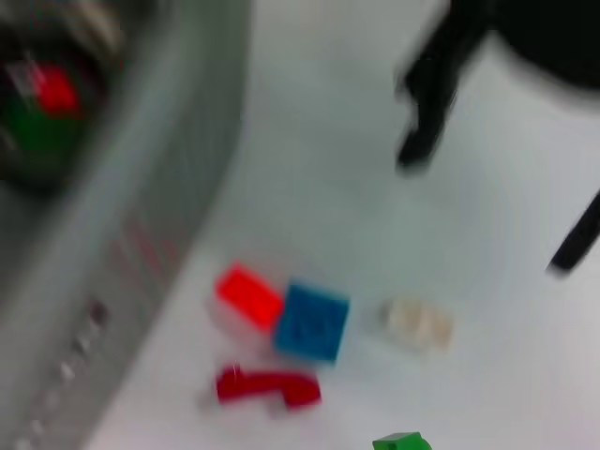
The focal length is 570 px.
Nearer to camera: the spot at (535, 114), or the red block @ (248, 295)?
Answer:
red block @ (248, 295)
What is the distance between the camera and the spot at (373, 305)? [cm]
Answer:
28.5
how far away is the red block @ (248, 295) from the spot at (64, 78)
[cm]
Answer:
13.8
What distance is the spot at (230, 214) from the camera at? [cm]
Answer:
28.9
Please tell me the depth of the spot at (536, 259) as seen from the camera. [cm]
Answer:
30.3
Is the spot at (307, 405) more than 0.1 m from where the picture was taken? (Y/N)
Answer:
Y
